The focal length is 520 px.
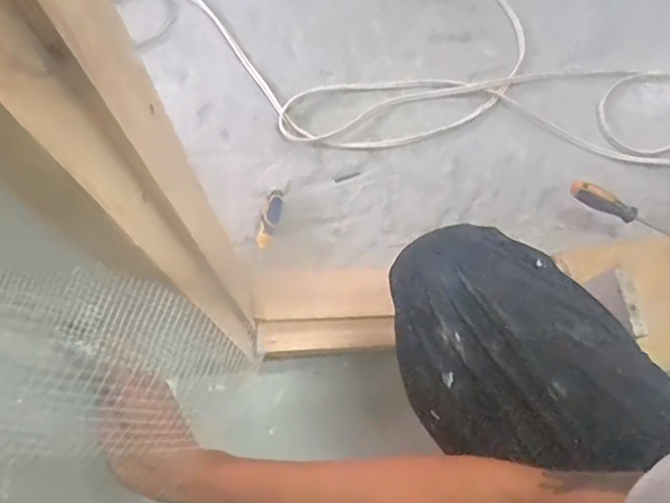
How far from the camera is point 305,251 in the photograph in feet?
2.710

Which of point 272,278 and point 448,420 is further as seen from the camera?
point 272,278

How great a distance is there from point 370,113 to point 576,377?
645 millimetres

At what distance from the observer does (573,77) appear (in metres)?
0.943

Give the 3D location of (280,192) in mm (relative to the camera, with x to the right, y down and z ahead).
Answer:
(-92, -100, 869)

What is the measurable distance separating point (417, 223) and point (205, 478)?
0.573 metres

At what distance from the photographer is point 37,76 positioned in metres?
0.191

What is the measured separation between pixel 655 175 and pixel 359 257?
54.8cm

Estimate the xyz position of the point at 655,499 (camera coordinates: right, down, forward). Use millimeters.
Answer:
(182, 141, 294)

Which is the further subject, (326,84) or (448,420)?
(326,84)

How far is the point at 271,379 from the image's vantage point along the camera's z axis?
0.756 meters

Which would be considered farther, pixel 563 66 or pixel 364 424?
pixel 563 66

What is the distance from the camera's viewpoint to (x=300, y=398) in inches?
29.91

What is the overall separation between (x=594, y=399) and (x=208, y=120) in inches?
30.11

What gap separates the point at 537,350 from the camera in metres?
0.430

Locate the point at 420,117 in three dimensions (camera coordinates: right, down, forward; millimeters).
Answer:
(156, -243, 939)

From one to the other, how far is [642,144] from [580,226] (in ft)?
0.653

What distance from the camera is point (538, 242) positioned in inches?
34.71

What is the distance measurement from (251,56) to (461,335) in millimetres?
731

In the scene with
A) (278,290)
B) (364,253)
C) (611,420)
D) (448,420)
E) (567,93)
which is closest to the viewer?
(611,420)

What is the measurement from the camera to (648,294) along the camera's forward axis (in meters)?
0.797

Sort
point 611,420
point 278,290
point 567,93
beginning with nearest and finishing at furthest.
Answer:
point 611,420, point 278,290, point 567,93

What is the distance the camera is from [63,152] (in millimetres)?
202
